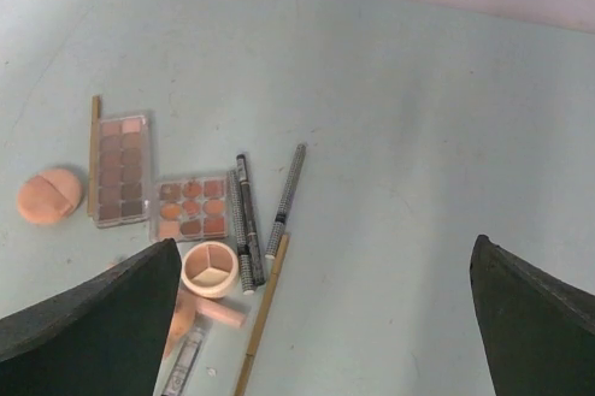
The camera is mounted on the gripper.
I want a half-size crop that excludes the round puff at (49, 195). Which half do I discard, left or right? left
Imagine arms parked at each side of the frame. Which arm, right or left, would need to stretch less to reach the round puff at (49, 195)? left
